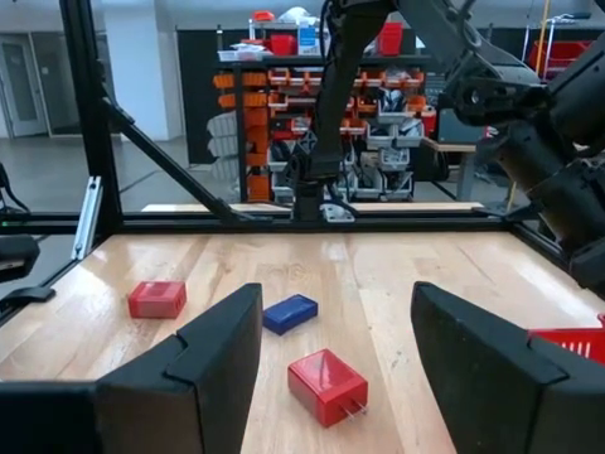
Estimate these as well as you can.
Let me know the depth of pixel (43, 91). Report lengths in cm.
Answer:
Approximately 478.0 centimeters.
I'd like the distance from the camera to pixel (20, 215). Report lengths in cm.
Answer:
Approximately 75.1 centimeters.
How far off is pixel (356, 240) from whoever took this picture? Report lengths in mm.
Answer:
Approximately 704 millimeters.
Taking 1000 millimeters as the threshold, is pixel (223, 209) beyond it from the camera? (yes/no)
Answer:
No.
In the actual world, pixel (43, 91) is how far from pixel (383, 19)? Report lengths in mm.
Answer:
Approximately 5474 millimeters.
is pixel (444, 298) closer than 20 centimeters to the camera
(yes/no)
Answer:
Yes.
